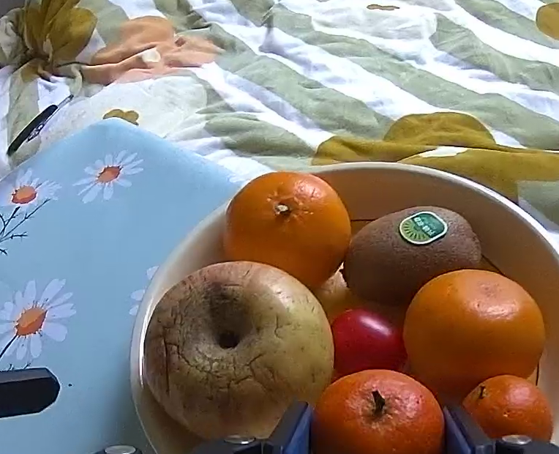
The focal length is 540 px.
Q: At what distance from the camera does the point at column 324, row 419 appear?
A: roughly 123 mm
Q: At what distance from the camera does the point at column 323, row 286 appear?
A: roughly 267 mm
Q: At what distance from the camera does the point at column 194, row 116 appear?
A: roughly 790 mm
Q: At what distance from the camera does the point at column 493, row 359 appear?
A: roughly 186 mm
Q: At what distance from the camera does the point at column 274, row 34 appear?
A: roughly 954 mm
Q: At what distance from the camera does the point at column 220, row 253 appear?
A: roughly 280 mm
